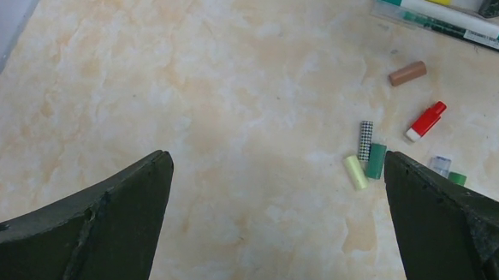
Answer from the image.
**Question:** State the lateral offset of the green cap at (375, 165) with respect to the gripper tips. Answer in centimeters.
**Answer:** For the green cap at (375, 165): 8.5 cm right.

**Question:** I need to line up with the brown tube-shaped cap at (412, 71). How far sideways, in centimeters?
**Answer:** Looks like 11.9 cm right.

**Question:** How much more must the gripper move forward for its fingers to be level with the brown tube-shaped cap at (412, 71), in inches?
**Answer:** The brown tube-shaped cap at (412, 71) is 6.1 in ahead.

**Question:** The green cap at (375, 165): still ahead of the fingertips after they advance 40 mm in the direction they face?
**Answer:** Yep.

